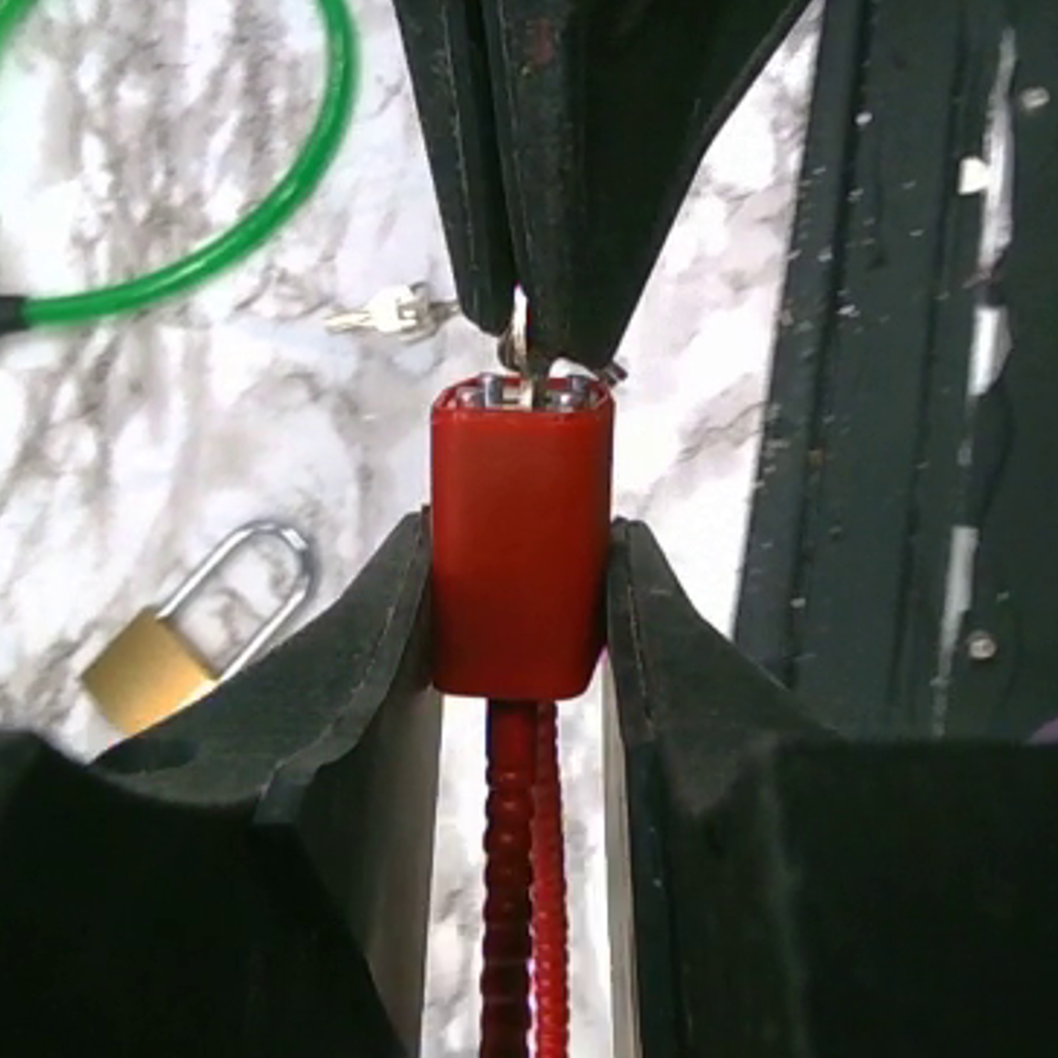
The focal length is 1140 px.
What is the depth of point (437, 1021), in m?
0.480
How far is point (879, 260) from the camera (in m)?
0.507
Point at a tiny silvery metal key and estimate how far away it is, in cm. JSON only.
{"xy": [402, 309], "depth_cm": 52.1}
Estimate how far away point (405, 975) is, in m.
0.110
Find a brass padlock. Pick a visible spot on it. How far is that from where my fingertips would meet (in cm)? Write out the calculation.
Where the fingertips would meet: at (531, 547), depth: about 14.9 cm
Brass padlock: at (149, 672), depth: about 49.5 cm
Ahead = object depth - fingertip depth = 49.5 - 14.9 = 34.6 cm
Right of the fingertips: about -18.2 cm
Down from the fingertips: about 9.9 cm
Distance = sqrt(ahead^2 + right^2 + down^2) = sqrt(34.6^2 + (-18.2)^2 + 9.9^2) = 40.3 cm
